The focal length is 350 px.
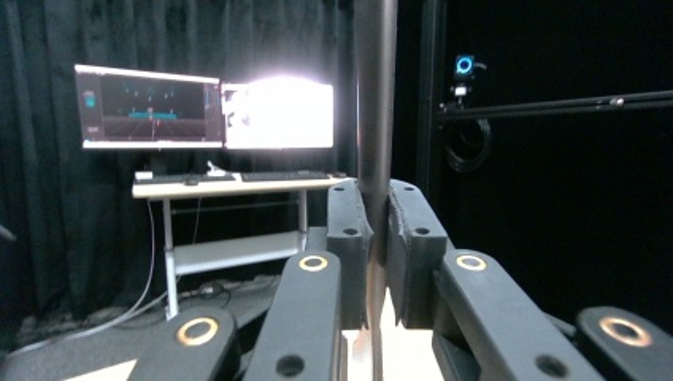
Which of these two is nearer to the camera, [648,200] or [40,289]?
[648,200]

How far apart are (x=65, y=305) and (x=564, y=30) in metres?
2.429

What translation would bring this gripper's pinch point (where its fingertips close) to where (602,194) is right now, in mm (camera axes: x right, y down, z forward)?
(814, 2, 948)

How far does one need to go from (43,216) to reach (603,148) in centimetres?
229.2

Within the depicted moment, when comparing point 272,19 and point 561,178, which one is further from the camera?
point 272,19

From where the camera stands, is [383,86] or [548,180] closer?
[383,86]

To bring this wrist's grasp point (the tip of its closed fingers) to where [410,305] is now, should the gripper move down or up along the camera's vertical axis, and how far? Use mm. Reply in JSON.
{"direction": "down", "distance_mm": 19}

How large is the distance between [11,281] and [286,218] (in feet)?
4.223

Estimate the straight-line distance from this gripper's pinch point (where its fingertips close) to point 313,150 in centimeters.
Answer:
215.6

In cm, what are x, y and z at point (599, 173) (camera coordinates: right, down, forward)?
(81.7, -5.5, 106.7)

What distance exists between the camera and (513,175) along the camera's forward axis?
1.314 metres

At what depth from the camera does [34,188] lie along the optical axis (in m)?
1.582

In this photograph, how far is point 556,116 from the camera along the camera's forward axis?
1.159 metres

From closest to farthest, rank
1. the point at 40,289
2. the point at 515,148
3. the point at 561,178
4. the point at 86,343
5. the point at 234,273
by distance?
the point at 561,178 < the point at 515,148 < the point at 86,343 < the point at 40,289 < the point at 234,273

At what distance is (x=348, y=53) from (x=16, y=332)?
2273mm

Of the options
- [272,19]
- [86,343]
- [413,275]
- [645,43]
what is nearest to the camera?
[413,275]

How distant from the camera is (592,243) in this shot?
1091 millimetres

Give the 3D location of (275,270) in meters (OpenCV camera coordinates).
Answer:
(-0.410, 0.526, 2.285)

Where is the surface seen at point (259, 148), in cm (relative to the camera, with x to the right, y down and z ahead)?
(-42.6, -23.5, 189.1)

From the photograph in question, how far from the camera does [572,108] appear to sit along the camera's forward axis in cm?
105.3

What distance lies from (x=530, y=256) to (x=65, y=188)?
2.068m

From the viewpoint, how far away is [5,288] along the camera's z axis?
1.370m

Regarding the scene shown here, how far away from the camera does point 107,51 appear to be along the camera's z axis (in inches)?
65.57

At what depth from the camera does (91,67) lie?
146.5cm

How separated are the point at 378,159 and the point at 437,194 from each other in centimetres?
153.4

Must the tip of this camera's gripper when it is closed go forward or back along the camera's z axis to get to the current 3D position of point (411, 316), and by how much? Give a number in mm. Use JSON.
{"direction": "back", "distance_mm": 35}

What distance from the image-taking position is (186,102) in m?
1.676
